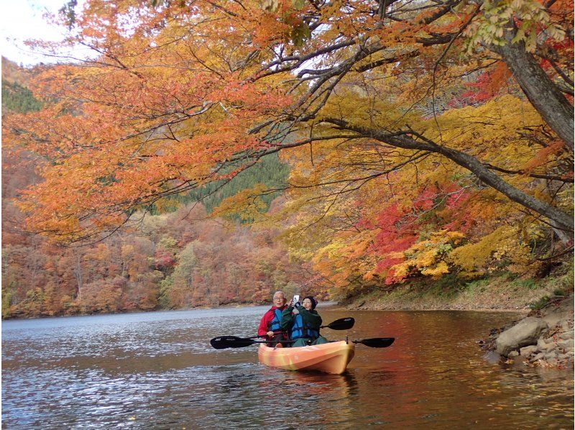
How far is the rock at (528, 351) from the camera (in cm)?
892.2
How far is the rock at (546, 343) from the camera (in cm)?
863.3
